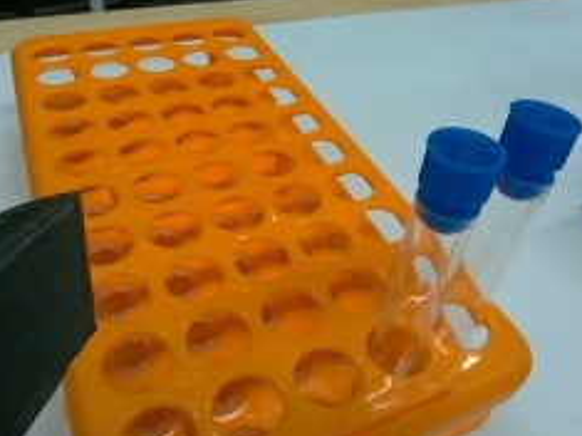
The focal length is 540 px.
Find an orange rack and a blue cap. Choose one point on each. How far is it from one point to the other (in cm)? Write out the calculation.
Orange rack: at (231, 395), depth ≈ 14.2 cm
Blue cap: at (464, 159), depth ≈ 11.4 cm
Difference across the image ≈ 8.0 cm
Depth difference = 14.2 − 11.4 = 2.8 cm
Total distance = √(difference across the image² + depth difference²) = √(8.0² + 2.8²) = 8.5 cm
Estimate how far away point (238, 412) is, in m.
0.138
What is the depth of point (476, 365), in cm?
15.1
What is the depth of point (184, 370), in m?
0.141
